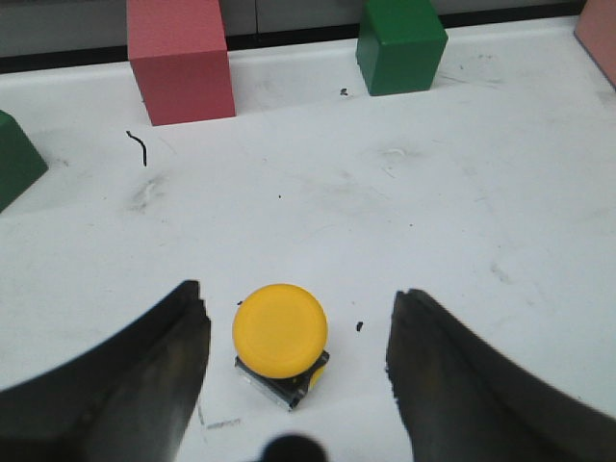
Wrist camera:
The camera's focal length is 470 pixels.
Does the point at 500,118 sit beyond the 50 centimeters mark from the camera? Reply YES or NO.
NO
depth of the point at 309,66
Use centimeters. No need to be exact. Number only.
38
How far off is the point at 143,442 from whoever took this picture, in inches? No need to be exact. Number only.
3
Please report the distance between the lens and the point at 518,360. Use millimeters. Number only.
261
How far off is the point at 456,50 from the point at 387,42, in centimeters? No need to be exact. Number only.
10
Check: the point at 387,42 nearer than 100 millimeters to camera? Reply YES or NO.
NO
